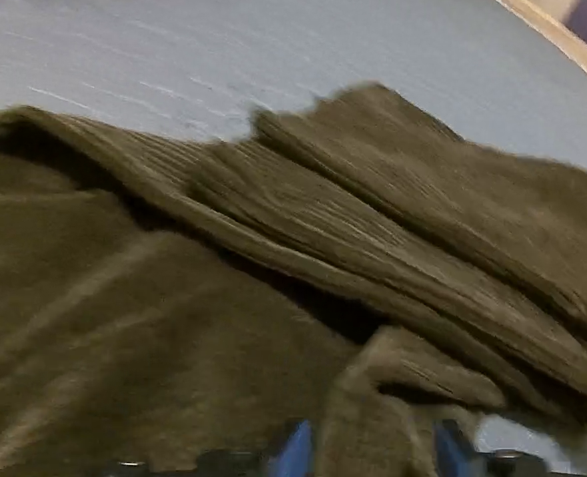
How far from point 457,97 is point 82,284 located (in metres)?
0.53

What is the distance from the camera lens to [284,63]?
0.55 metres

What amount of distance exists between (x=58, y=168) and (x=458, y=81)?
1.806ft

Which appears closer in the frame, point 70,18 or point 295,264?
point 295,264

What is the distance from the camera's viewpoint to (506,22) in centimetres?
112.1

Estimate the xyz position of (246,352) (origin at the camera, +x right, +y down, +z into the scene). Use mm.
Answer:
(-25, 57, 249)

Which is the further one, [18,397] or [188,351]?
[188,351]

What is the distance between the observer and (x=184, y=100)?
1.445 ft

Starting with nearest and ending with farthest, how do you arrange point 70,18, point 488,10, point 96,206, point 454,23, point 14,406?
1. point 14,406
2. point 96,206
3. point 70,18
4. point 454,23
5. point 488,10

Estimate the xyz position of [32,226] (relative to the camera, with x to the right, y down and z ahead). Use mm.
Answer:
(-145, -11, 254)

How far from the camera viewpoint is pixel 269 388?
0.24m

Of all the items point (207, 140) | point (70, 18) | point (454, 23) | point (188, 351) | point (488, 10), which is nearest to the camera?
point (188, 351)

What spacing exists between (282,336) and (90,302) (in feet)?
0.33

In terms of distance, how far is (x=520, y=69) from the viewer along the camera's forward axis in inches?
32.78

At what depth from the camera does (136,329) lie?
23.4cm

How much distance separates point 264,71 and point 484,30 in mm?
674

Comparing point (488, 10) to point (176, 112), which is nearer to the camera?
point (176, 112)

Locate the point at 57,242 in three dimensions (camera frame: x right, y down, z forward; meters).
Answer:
(-0.129, -0.002, 0.255)

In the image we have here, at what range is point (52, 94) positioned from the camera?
406 millimetres

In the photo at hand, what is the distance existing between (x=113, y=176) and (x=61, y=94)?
6.92 inches

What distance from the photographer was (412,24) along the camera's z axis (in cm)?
80.8

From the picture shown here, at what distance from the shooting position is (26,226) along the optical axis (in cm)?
25.2

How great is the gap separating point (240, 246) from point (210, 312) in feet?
0.15
